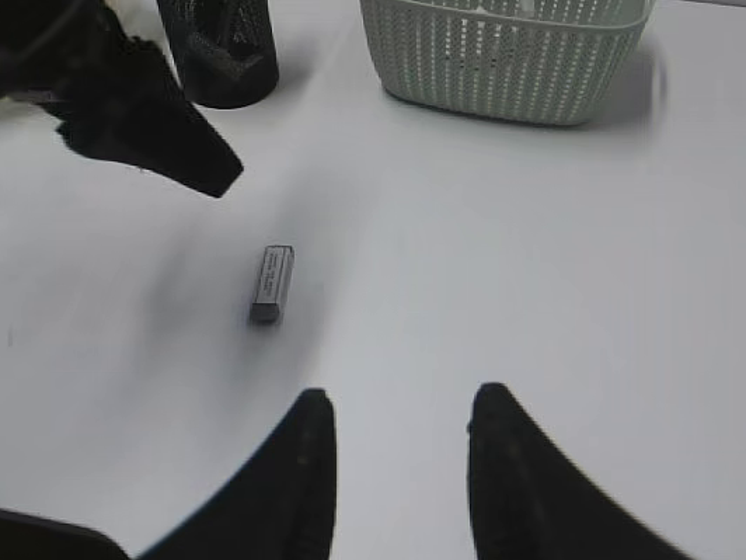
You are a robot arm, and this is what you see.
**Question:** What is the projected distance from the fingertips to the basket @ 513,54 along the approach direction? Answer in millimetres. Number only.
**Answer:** 374

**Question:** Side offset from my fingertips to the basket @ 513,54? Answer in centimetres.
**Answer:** right 7.8

